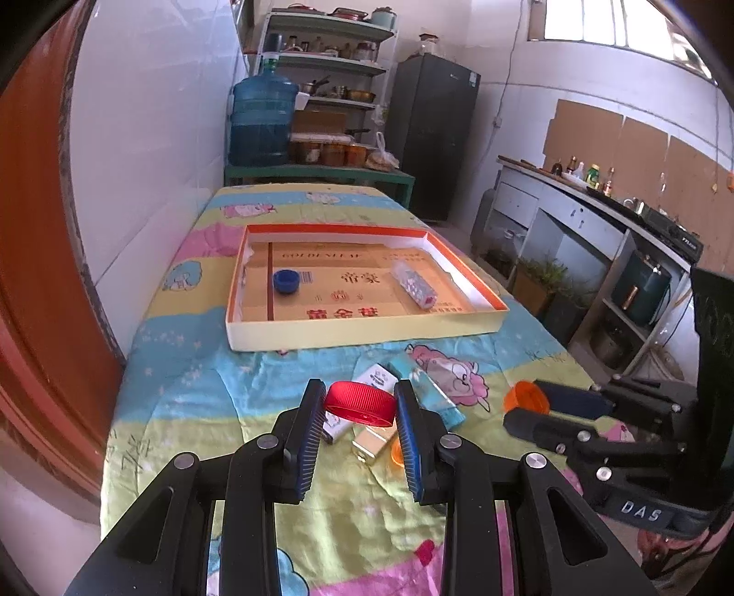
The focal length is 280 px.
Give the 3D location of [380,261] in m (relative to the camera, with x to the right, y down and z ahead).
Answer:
(0.028, -0.077, 0.409)

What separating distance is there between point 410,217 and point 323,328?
0.495 metres

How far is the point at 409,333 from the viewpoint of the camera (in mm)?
274

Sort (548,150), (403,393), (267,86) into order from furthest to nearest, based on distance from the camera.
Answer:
(548,150) > (267,86) > (403,393)

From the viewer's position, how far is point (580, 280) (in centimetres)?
118.3

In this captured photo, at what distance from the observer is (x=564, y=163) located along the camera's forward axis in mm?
1322

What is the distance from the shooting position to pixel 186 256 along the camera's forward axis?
1.140 feet

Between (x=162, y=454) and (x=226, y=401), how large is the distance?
0.068 meters

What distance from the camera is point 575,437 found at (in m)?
0.100

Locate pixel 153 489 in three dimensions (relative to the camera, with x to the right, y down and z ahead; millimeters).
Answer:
(-55, 47, 49)

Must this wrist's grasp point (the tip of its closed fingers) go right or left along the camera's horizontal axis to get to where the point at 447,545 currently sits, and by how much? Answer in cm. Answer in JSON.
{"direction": "right", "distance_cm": 2.0}

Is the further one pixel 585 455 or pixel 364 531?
pixel 364 531

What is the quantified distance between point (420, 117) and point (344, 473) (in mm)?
2303

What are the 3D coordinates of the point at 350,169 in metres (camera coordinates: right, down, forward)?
(-0.047, -0.606, 1.077)

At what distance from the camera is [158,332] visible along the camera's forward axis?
0.749 feet

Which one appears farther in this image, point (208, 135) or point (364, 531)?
point (208, 135)

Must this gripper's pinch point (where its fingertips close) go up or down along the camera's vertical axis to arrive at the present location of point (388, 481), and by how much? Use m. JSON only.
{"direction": "down", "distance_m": 0.076}

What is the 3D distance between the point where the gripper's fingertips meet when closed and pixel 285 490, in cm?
7.1

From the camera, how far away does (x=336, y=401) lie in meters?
0.107

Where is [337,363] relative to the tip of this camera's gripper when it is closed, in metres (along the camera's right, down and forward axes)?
(-0.021, 0.008, 0.113)

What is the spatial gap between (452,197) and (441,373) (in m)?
2.432

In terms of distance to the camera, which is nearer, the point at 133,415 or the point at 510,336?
the point at 133,415

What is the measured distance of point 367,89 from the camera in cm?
189.3

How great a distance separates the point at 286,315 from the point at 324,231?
0.191 m

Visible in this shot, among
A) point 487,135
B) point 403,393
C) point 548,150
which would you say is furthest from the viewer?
point 487,135

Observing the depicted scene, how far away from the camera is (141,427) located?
0.496 feet

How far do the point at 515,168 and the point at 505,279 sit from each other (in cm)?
63.7
